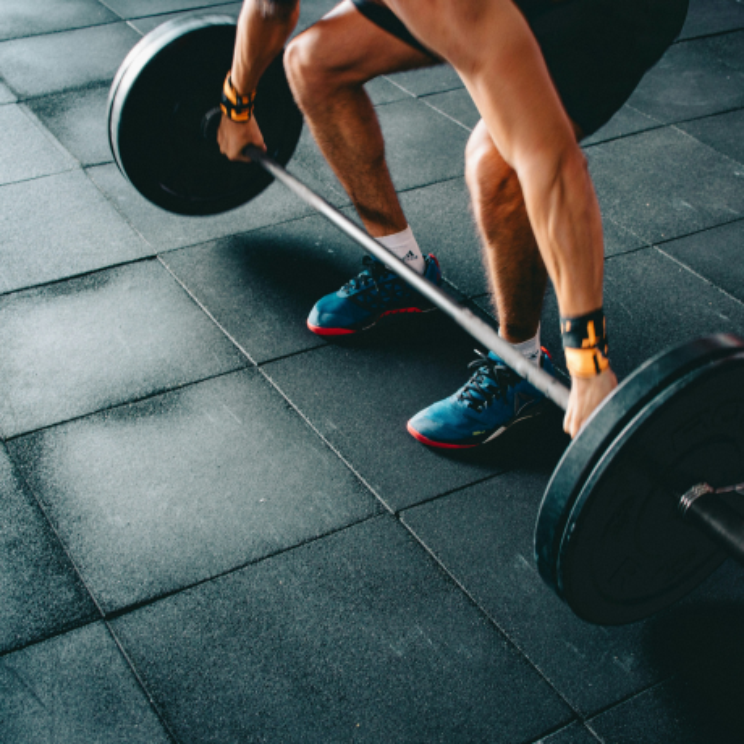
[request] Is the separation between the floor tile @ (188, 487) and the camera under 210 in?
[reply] yes
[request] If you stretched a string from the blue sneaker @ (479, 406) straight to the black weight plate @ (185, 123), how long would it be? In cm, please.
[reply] 91 cm
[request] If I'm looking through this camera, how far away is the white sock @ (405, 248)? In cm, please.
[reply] 246 cm
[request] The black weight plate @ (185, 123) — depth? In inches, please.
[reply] 103 in
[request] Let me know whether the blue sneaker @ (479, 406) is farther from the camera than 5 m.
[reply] no
